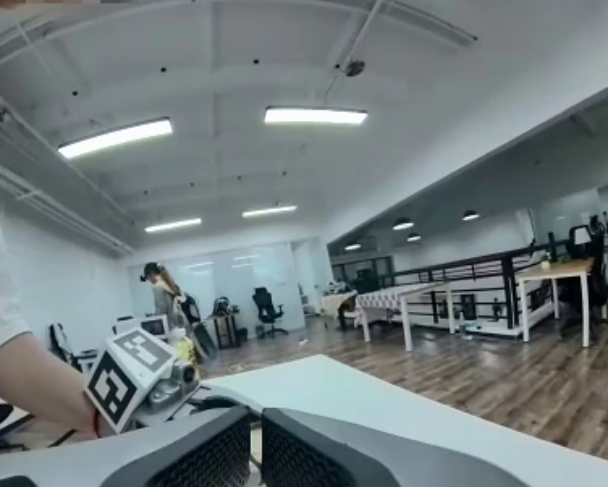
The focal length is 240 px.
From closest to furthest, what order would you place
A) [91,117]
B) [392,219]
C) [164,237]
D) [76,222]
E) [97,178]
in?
[91,117]
[76,222]
[97,178]
[164,237]
[392,219]

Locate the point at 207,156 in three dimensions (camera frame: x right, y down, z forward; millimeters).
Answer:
(-1580, -1537, 3920)

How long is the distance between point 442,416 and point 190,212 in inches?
225.61

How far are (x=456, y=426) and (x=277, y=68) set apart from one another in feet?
11.368

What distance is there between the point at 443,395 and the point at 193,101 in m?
4.069

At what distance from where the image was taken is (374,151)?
451.0cm

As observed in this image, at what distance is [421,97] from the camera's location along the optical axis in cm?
334.0

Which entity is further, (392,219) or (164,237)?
(392,219)

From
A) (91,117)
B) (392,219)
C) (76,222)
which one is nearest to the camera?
(91,117)

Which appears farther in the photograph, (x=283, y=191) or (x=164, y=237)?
(x=283, y=191)

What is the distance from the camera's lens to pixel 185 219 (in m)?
5.147

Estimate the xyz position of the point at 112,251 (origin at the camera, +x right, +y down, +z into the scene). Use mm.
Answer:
(-4083, 42, 4281)

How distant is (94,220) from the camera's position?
3441mm

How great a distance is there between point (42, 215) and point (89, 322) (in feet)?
6.200

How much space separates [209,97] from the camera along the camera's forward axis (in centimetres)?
283.5

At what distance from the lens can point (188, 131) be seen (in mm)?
3255

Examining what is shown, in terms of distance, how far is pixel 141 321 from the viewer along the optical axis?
2.015 metres

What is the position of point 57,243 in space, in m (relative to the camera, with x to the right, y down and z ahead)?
(-3.683, -0.161, 2.593)

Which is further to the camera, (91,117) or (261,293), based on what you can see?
(261,293)

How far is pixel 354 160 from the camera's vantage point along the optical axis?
5056mm

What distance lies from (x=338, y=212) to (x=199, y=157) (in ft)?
10.842

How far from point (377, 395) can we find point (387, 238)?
5.855 metres

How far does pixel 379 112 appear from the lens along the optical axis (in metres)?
3.855
